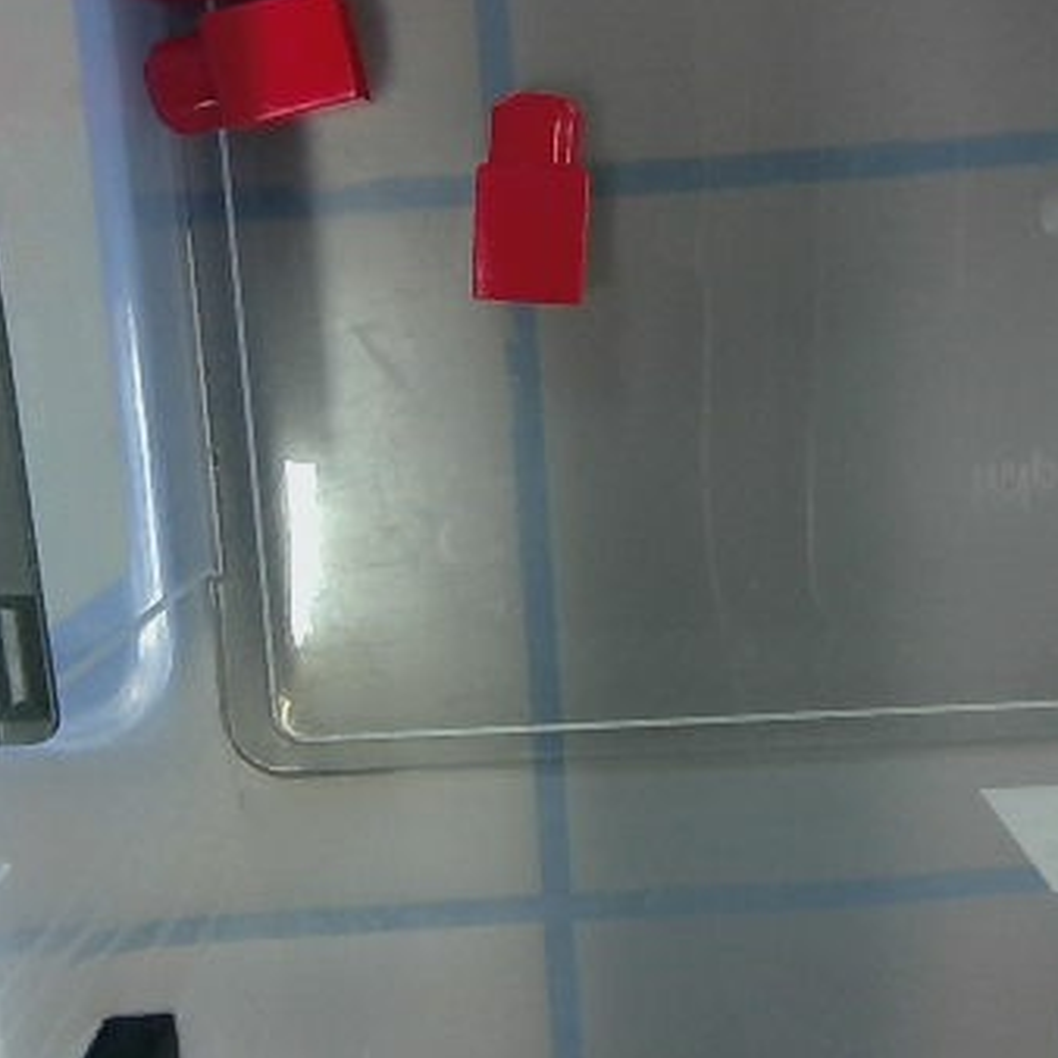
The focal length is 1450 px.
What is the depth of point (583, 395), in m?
0.445
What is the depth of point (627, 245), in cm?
43.6
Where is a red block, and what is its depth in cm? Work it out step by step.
Pixel: (533, 186)
Opposite edges: (528, 303), (537, 96)
Apparent span = √((537 − 528)² + (303 − 96)²) = 207 px
Real span ≈ 5.7 cm
Depth = focal length × real span ÷ apparent span = 1450 × 5.7 ÷ 207 = 39.9 cm
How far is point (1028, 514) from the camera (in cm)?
45.2
